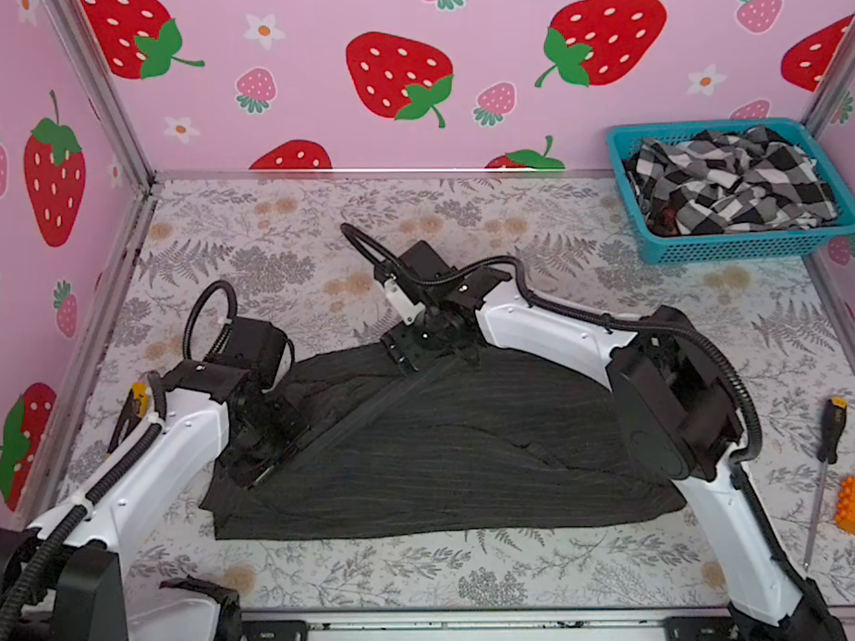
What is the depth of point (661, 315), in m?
0.604
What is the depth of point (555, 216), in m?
1.174
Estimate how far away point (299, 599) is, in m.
0.798
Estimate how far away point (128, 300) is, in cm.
106.7
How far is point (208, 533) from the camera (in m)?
0.841
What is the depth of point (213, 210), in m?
1.188
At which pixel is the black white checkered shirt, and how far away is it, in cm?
(690, 185), 107.9 cm
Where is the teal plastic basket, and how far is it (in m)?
(622, 140), 1.158 m
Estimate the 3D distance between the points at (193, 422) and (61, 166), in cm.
63.2
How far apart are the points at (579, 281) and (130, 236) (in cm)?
79.0
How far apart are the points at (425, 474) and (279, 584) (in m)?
0.217
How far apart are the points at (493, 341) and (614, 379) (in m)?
0.176
